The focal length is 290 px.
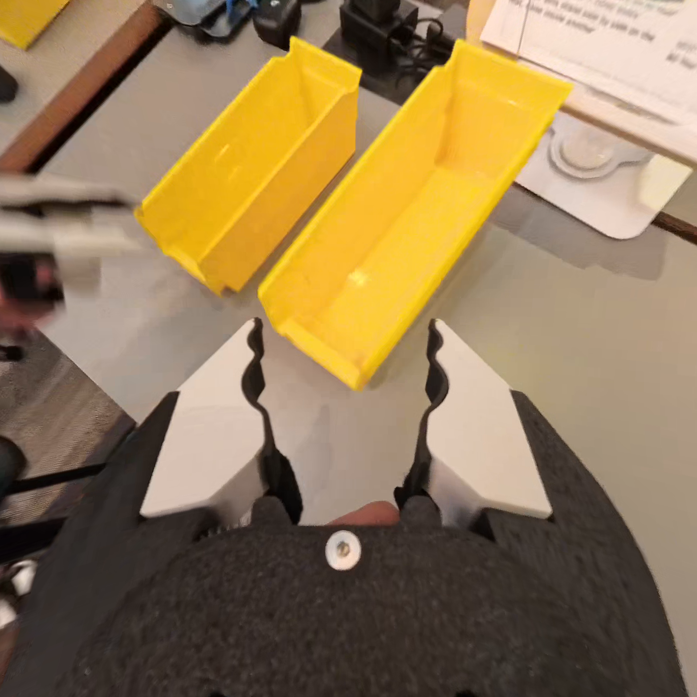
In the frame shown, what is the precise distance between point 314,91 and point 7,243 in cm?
37.0

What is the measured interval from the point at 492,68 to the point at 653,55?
0.117 meters

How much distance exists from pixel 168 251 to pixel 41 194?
0.385ft

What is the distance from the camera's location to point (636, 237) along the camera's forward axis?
1.180 feet

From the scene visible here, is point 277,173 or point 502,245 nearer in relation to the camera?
point 277,173

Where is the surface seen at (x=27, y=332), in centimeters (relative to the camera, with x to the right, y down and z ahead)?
(-130.7, -6.4, 118.9)

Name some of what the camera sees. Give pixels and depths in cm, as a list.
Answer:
- smooth grey table (565, 339): 34.6 cm

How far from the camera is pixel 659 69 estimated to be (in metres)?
0.230

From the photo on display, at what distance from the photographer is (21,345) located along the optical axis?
1178mm

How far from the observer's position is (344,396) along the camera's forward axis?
1.195 ft

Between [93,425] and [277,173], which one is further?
[93,425]

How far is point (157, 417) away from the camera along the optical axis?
0.080 metres

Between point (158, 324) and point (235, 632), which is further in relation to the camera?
point (158, 324)

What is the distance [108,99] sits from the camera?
508 mm

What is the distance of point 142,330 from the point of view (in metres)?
0.414

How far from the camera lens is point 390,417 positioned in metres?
0.353

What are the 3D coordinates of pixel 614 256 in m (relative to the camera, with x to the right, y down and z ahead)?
(0.326, -0.113, 0.359)

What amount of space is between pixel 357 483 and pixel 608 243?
42.5 centimetres
